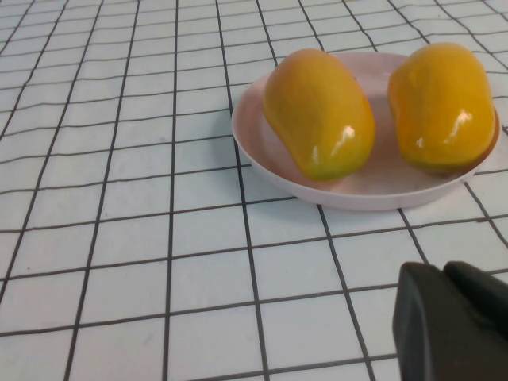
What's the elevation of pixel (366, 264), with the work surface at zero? 0.0 centimetres
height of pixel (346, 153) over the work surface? 3.6 centimetres
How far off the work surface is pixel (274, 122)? 3.0 centimetres
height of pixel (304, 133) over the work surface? 4.1 centimetres
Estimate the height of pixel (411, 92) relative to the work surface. 4.7 centimetres
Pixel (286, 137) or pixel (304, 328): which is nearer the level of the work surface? pixel (304, 328)
